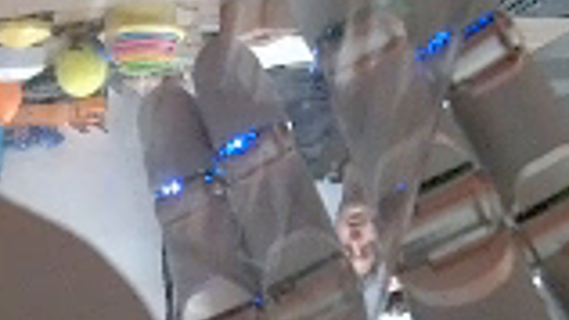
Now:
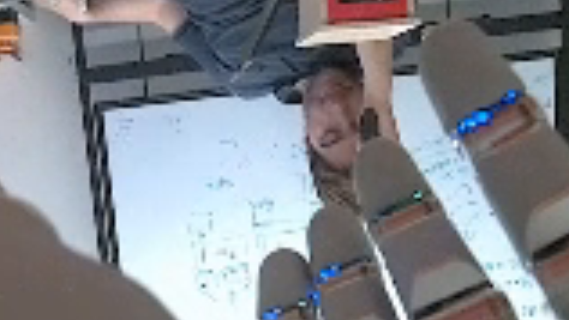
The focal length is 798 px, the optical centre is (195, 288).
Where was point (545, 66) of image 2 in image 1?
out of view
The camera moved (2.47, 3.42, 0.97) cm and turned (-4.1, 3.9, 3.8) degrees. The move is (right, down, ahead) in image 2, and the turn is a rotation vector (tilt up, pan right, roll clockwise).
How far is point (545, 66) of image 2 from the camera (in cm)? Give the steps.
In image 1: out of view, so can't triangulate
Estimated depth ≈ 203.4 cm
